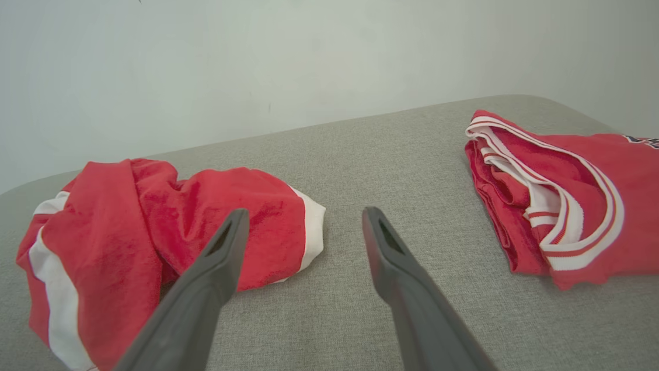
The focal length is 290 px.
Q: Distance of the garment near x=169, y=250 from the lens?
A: 179 millimeters.
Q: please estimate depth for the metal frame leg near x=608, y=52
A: No metal frame leg in view.
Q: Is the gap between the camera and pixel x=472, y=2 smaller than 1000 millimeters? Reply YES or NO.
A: YES.
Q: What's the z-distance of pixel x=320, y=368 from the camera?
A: 165 millimeters.
